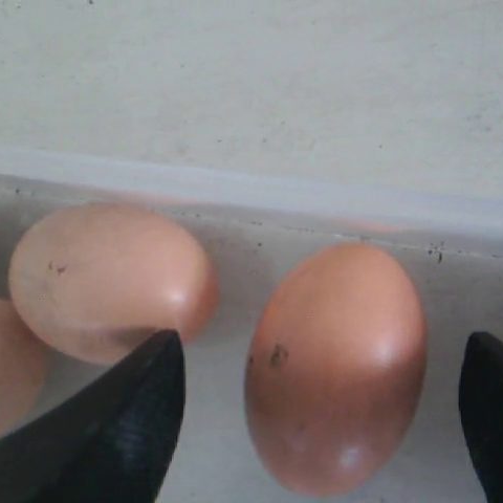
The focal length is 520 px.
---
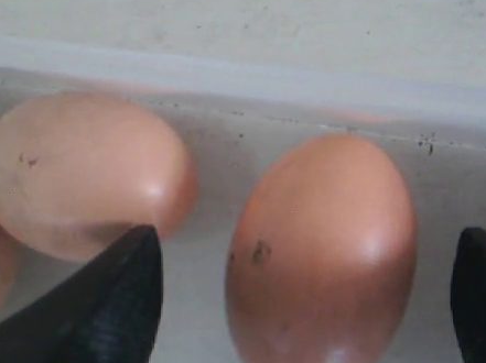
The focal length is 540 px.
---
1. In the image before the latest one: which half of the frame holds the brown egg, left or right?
right
